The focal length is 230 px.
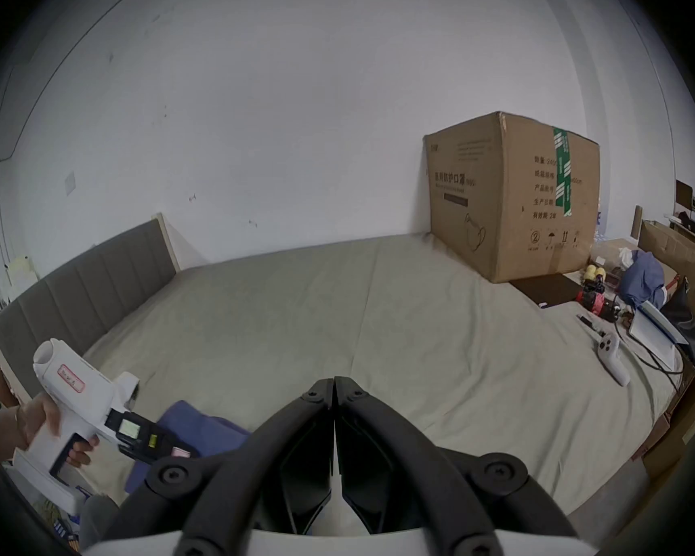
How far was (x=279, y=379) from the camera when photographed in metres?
0.398

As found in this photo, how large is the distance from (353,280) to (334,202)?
52.0cm

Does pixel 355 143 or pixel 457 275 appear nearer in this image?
pixel 457 275

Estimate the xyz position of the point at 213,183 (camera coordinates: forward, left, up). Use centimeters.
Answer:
(100.1, 69.2, 49.9)

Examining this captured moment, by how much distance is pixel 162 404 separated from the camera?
1.068 ft

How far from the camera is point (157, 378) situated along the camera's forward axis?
392 millimetres

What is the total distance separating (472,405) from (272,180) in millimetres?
1145

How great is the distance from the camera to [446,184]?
33.52 inches

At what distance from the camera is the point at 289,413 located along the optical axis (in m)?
0.072

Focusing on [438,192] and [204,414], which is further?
[438,192]

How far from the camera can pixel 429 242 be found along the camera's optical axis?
0.983 m

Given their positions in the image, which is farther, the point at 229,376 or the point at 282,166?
the point at 282,166

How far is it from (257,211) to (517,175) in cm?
110.7

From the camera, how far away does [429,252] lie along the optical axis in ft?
2.905

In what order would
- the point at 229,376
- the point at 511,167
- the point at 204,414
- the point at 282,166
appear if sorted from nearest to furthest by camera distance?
1. the point at 204,414
2. the point at 229,376
3. the point at 511,167
4. the point at 282,166

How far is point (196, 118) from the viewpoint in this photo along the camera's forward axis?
32.71 inches

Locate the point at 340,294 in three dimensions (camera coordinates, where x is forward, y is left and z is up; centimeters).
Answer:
(66.1, 2.0, -4.8)

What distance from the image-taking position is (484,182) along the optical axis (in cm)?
57.3

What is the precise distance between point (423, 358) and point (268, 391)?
296 millimetres

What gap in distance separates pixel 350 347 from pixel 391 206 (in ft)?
2.763

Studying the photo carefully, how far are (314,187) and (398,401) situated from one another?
98.7cm

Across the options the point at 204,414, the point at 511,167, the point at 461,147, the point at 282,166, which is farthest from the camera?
the point at 282,166

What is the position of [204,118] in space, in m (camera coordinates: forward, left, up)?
(0.841, 0.726, 0.826)
